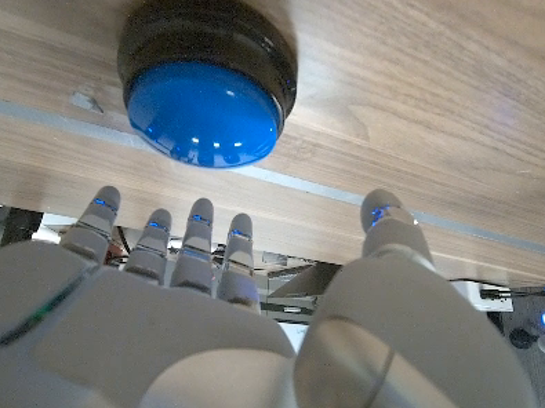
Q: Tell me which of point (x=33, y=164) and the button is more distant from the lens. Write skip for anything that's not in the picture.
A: Point (x=33, y=164).
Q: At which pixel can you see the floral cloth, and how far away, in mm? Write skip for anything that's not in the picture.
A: skip
